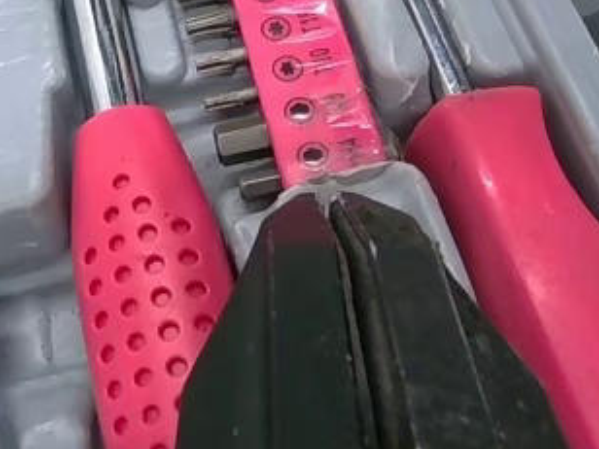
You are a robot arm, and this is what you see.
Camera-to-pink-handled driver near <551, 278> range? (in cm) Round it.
10 centimetres
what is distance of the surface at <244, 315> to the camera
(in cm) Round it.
7 centimetres
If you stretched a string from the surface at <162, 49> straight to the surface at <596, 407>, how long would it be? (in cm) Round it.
8 centimetres
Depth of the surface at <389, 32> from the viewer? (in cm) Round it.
12 centimetres
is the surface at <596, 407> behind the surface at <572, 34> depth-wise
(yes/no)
no
